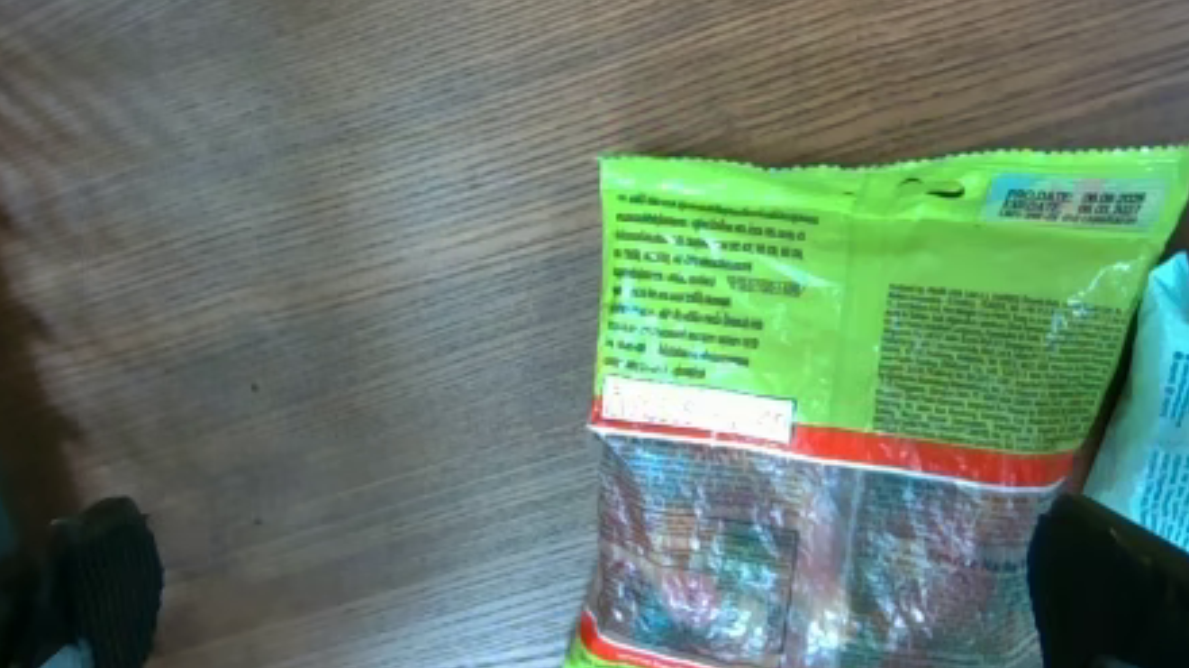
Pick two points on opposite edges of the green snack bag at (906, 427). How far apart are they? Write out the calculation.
Real span ≈ 12.1 cm
Edges: (596, 404), (1078, 440)
Span in the image = sqrt((1078 - 596)^2 + (440 - 404)^2) = 483 px
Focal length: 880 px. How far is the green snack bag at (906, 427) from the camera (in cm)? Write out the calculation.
Distance = focal length * real span / span in the image = 880 * 12.1 / 483 = 22.0 cm
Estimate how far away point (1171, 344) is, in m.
0.208
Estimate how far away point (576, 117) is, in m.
0.253
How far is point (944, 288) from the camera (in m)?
0.217
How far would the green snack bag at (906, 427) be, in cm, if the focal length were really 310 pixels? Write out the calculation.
Distance = focal length * real span / span in the image = 310 * 12.1 / 483 = 7.8 cm
